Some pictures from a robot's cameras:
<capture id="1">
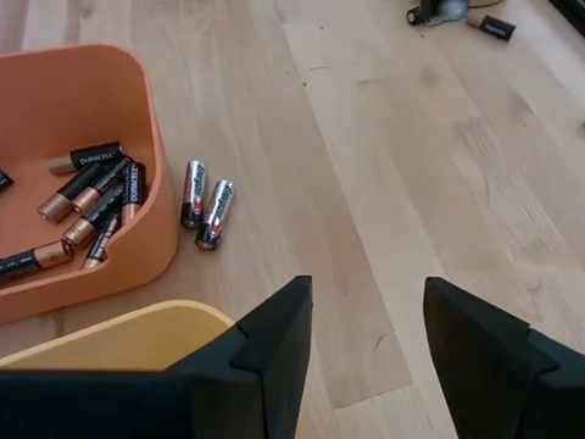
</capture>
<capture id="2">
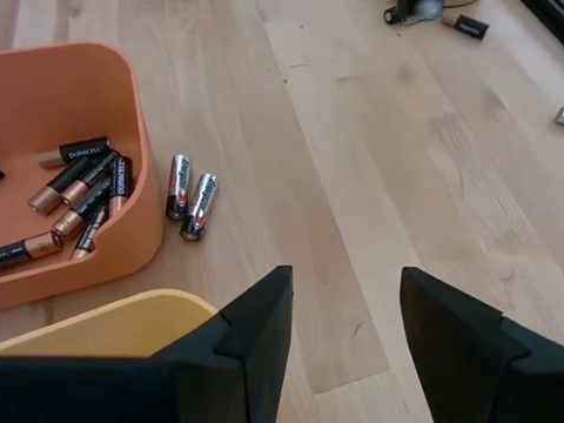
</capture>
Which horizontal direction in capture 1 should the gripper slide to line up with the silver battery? left
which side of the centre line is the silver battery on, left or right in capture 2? left
